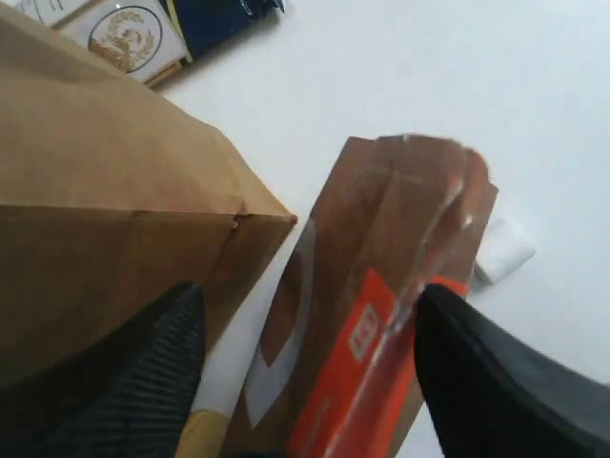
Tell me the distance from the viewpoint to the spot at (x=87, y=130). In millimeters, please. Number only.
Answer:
118
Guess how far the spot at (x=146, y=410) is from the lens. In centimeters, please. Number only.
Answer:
8.2
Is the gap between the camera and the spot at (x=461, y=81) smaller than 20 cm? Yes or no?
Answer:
no
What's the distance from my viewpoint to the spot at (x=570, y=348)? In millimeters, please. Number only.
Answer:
231
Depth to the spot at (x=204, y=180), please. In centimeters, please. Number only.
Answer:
17.8
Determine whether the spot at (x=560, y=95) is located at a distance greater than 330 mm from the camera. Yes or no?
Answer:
no
